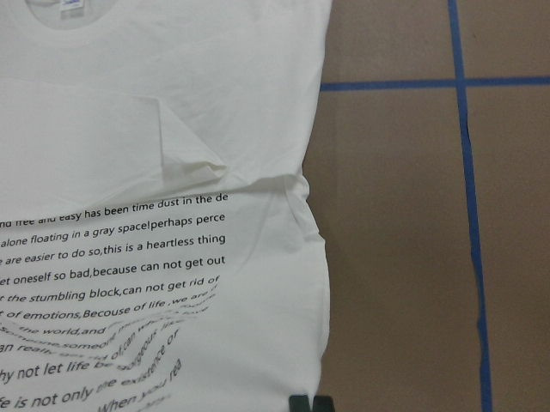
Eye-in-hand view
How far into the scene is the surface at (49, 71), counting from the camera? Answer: 47.7 cm
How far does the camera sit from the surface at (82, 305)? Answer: 37.5 cm
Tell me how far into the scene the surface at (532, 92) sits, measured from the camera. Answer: 43.8 cm
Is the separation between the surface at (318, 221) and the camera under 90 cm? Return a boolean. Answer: true
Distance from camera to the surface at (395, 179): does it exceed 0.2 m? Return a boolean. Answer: true
